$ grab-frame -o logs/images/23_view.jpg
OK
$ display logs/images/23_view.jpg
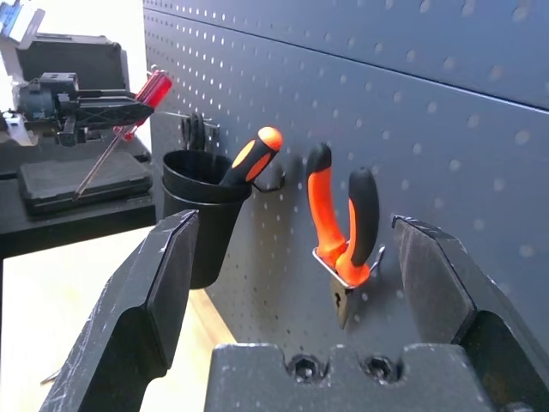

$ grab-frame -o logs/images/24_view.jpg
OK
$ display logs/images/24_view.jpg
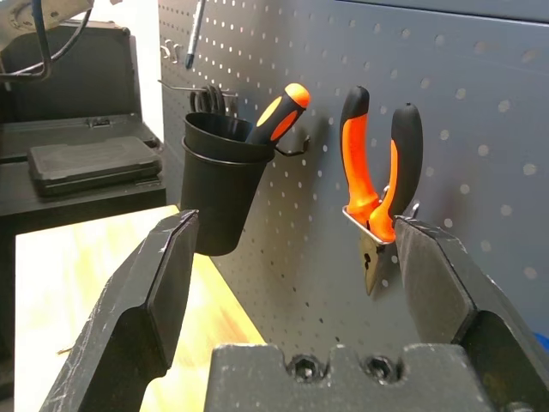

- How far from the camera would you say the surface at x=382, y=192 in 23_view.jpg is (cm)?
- approximately 23.3 centimetres
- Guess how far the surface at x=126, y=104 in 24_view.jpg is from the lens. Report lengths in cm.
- approximately 146.8 centimetres
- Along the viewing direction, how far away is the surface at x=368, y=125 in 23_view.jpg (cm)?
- approximately 23.2 centimetres
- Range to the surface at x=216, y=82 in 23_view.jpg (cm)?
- approximately 40.6 centimetres
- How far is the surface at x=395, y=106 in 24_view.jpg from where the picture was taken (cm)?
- approximately 23.1 centimetres
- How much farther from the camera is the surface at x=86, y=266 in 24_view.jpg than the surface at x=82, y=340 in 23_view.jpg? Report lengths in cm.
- 48.9 centimetres
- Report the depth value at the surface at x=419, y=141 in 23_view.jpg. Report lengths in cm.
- approximately 20.3 centimetres
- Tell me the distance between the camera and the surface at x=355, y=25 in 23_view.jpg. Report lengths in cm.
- approximately 22.5 centimetres
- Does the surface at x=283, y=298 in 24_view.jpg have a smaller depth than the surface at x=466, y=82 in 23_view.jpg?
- nope
